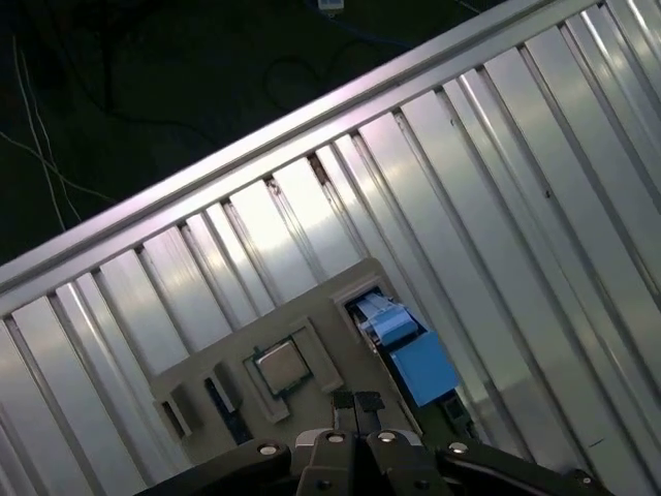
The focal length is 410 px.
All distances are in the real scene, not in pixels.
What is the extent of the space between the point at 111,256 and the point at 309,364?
0.603 ft

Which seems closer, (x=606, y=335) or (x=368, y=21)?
(x=606, y=335)

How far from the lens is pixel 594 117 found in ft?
1.125

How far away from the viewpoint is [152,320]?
1.088ft

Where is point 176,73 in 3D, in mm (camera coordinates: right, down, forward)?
(-435, -511, 1164)

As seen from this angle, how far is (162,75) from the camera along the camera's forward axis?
1.163 m

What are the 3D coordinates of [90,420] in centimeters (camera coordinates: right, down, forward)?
(-19.2, 13.5, 32.8)

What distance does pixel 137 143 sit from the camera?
45.80 inches

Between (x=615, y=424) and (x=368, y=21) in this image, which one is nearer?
(x=615, y=424)

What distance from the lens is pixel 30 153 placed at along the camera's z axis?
45.89 inches

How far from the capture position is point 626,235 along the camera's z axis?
0.341 m

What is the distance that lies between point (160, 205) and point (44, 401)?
18.4 cm

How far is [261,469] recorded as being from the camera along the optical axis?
103 millimetres

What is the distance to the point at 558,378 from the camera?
335 millimetres

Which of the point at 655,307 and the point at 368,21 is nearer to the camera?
the point at 655,307

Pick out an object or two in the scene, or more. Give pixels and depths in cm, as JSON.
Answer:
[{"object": "dark floor", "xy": [156, 84], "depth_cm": 116.3}, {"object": "small square chip", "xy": [280, 368], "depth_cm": 31.4}]

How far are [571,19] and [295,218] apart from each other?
0.289m

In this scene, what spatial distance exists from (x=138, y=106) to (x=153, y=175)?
20.0 centimetres
